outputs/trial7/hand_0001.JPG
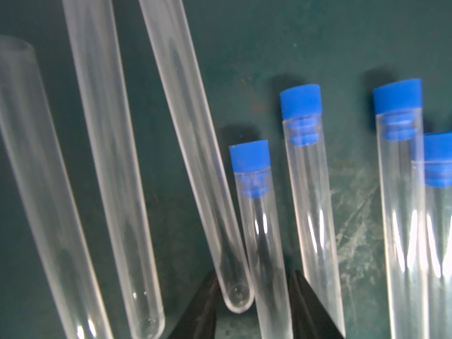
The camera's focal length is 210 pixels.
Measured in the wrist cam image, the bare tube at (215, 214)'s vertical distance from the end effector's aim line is 34 mm up.
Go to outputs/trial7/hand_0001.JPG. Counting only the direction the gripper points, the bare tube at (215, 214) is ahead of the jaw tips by 6 mm.
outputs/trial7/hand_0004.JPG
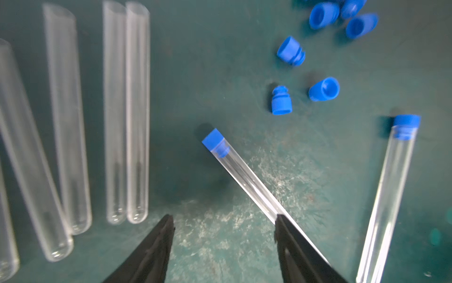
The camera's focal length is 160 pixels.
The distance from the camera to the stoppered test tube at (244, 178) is 134 mm.
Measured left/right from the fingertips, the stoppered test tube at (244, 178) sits 17 mm to the right.
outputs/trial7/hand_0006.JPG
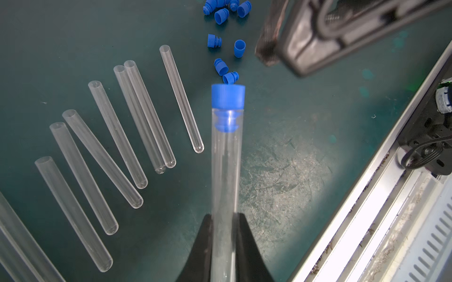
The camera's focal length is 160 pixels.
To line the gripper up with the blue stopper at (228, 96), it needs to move 2 mm to the right.
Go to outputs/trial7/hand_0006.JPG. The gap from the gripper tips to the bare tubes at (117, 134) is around 187 mm.
